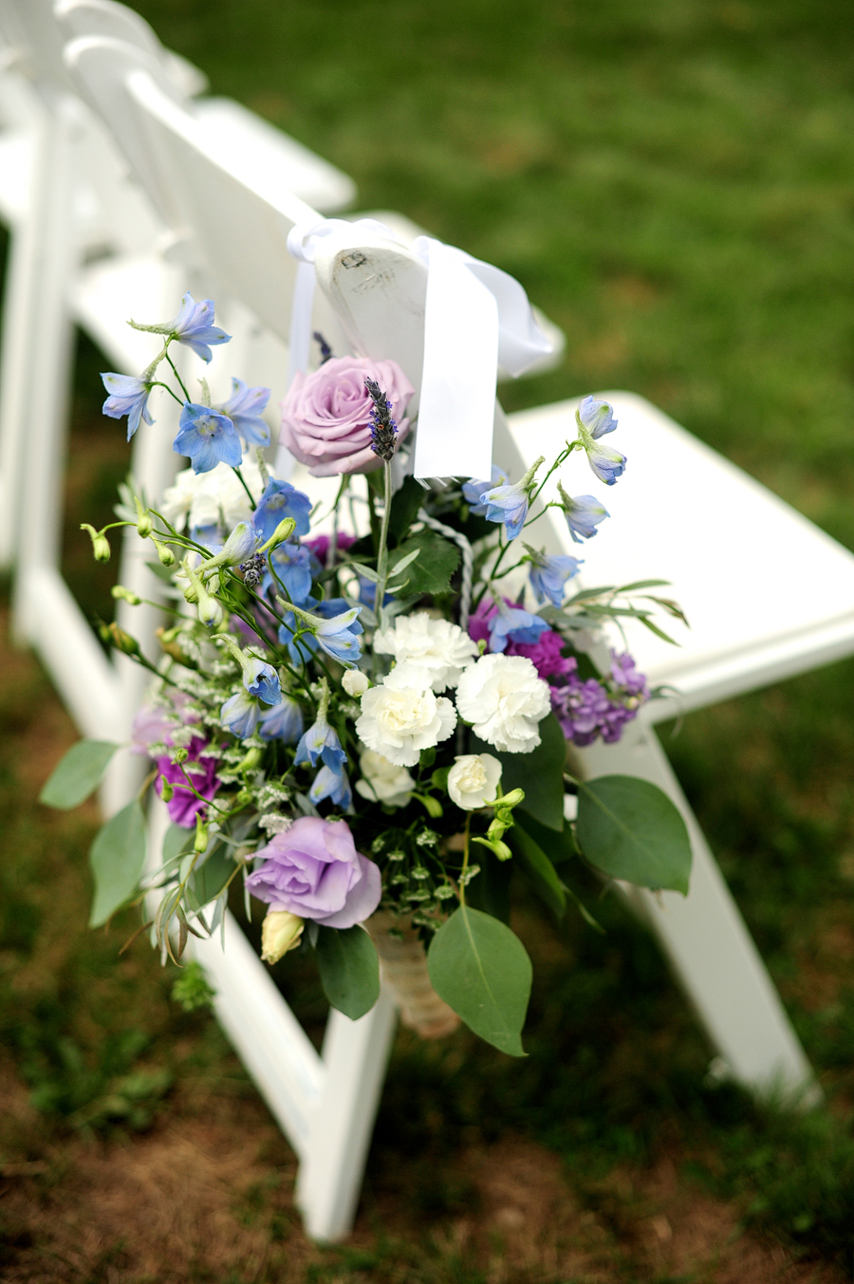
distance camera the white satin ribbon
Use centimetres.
69.2
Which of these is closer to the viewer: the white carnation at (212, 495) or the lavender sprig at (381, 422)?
lavender sprig
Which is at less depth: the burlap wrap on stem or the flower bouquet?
flower bouquet
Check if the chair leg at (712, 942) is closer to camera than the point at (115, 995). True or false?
True
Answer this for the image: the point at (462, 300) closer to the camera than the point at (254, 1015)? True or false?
True
